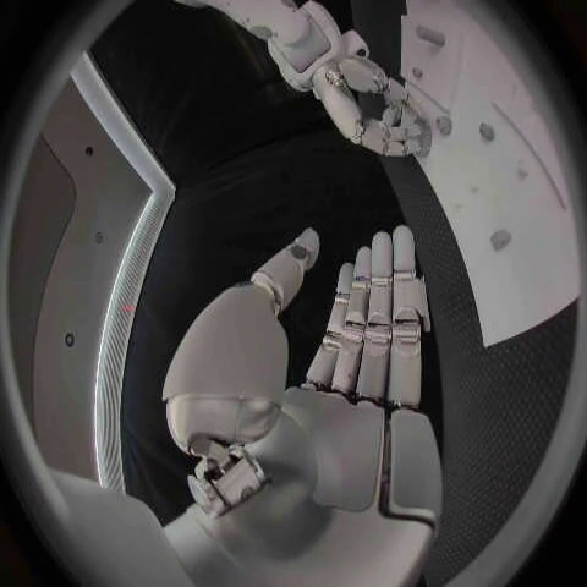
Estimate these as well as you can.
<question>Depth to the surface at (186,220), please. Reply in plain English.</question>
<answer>The depth is 1356 mm.</answer>
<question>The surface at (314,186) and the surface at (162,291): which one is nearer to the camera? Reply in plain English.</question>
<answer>The closer one is the surface at (314,186).</answer>
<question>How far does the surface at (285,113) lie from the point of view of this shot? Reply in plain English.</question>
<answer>The camera is 1037 mm from the surface at (285,113).</answer>
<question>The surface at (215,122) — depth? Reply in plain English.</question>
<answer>Estimated at 1083 mm.</answer>
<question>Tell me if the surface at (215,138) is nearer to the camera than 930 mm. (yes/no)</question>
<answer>No.</answer>
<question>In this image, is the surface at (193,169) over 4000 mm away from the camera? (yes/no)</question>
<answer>No.</answer>
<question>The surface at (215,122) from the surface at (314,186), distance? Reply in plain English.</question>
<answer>It comes to 1103 mm.</answer>
